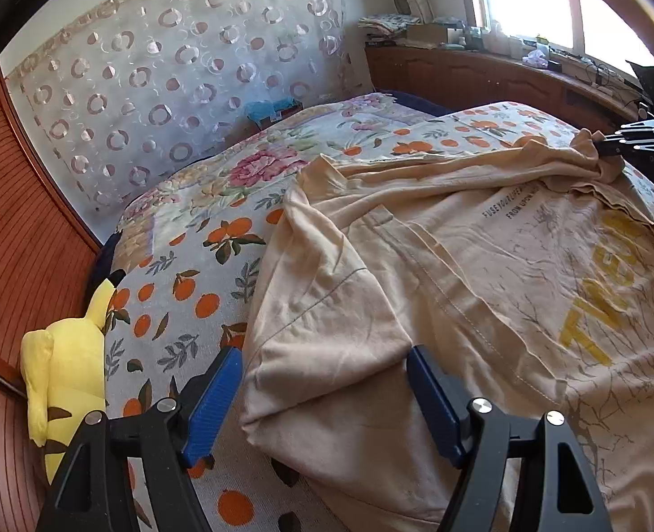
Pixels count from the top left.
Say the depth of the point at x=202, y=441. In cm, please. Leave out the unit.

6.6

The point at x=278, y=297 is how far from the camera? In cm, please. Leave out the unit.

14.9

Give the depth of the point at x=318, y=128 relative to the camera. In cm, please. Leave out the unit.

101.3

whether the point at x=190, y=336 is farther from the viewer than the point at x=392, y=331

yes

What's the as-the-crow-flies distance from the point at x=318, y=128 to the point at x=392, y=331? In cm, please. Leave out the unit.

106.4

